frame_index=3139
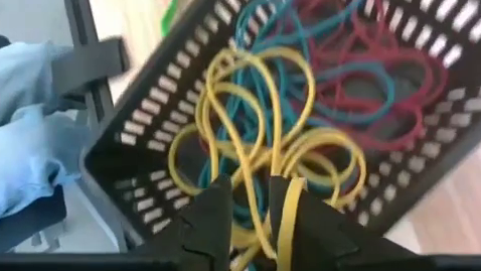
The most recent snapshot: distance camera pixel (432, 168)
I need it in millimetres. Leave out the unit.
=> 110
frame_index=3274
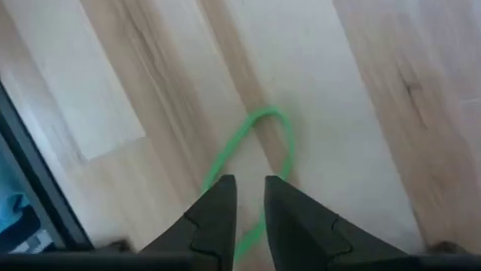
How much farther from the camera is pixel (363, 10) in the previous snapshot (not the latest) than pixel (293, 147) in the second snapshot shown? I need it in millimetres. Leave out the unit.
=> 20
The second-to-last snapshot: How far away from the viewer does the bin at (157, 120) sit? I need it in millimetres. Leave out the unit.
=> 166
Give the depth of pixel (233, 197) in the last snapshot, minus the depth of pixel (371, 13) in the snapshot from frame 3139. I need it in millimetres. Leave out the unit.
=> -63
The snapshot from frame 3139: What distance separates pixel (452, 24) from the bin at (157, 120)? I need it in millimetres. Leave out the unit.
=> 133
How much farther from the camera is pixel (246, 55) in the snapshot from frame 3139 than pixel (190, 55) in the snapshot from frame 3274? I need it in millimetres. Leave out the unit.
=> 26
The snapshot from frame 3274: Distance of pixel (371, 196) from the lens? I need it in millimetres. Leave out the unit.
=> 131
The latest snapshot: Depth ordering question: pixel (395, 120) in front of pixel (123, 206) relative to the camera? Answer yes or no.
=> Yes.
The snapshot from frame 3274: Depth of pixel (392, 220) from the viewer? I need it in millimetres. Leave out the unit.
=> 133
